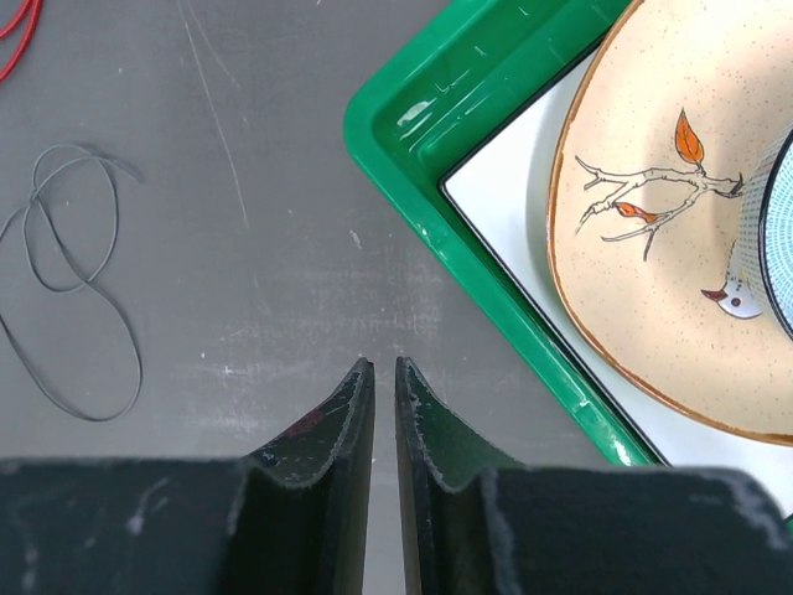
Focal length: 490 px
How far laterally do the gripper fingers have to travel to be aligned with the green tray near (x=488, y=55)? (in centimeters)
4.5 centimetres right, more or less.

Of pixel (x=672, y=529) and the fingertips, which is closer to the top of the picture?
The fingertips are closer to the top edge than pixel (x=672, y=529).

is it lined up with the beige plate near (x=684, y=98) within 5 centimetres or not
no

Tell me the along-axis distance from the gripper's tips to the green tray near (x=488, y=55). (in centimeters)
14.2 centimetres more.

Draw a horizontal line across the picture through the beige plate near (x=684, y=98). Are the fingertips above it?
No.

